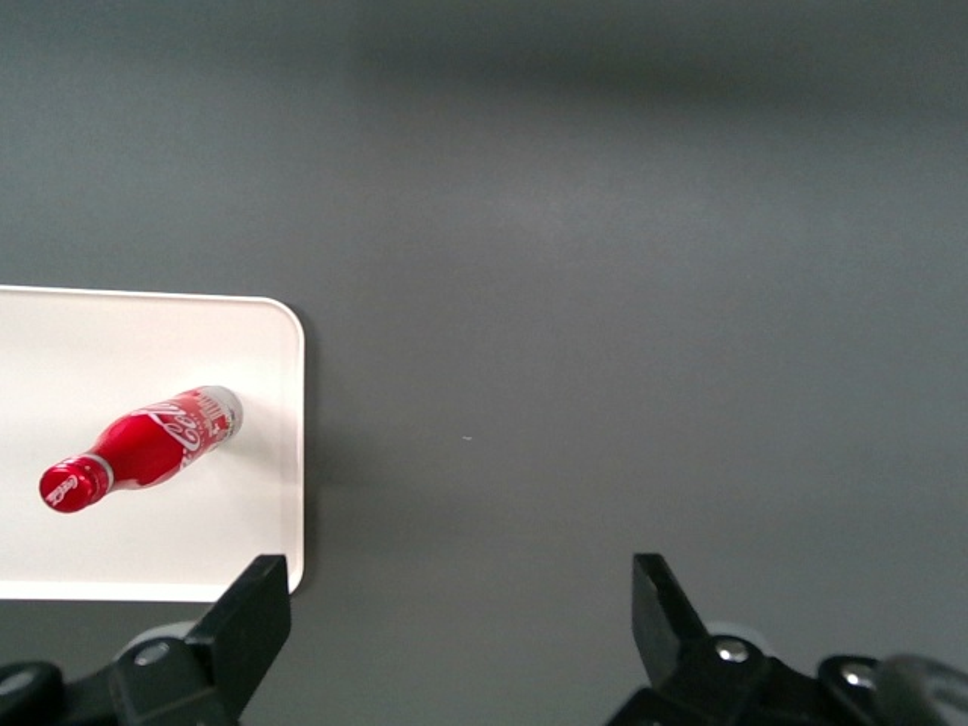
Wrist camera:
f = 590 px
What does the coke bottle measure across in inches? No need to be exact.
About 2 inches.

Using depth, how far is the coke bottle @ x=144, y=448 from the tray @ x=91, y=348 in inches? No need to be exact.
About 7 inches.

